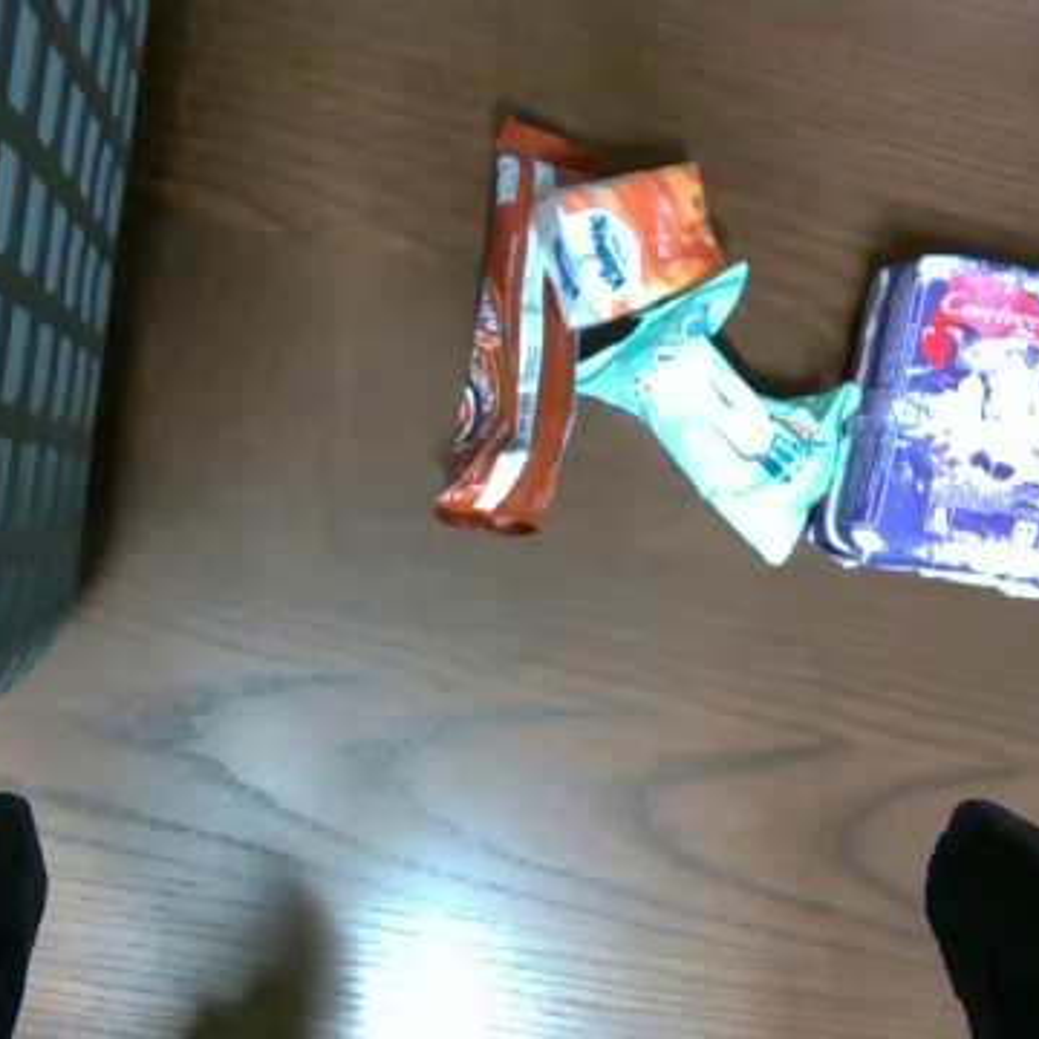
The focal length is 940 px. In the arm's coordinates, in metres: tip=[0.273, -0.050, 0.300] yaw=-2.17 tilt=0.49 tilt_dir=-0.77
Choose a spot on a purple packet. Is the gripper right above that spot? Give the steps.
Purple packet: pixel (1002, 477)
Spot straight below the gripper: (410, 617)
Offset right in the image ≈ 0.228 m
Offset up in the image ≈ 0.060 m
Image right, in the arm's axes = (cos(yaw), sin(yaw)) = (cos(-2.17), sin(-2.17)) = (-0.564, -0.826)
Image up, in the arm's axes = (-sin(yaw), cos(yaw)) = (0.826, -0.564)
Move = offset right * image right + offset up * image up = 0.228 * (-0.564, -0.826) + 0.060 * (0.826, -0.564) = (-0.079, -0.222) m
New position = tip + move = (0.273, -0.050) + (-0.079, -0.222) = (0.194, -0.272) m
Distance to move = sqrt((-0.079)^2 + (-0.222)^2) = 0.236 m
Lined up (within 0.02 m)? 0.236 >= 0.02, so no
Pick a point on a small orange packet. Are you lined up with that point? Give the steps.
Small orange packet: pixel (624, 226)
Spot straight below the gripper: (410, 617)
Offset right in the image ≈ 0.080 m
Offset up in the image ≈ 0.155 m
Image right, in the arm's axes = (cos(yaw), sin(yaw)) = (cos(-2.17), sin(-2.17)) = (-0.564, -0.826)
Image up, in the arm's axes = (-sin(yaw), cos(yaw)) = (0.826, -0.564)
Move = offset right * image right + offset up * image up = 0.080 * (-0.564, -0.826) + 0.155 * (0.826, -0.564) = (0.083, -0.153) m
New position = tip + move = (0.273, -0.050) + (0.083, -0.153) = (0.356, -0.203) m
Distance to move = sqrt(0.083^2 + (-0.153)^2) = 0.174 m
Lined up (within 0.02 m)? 0.174 >= 0.02, so no
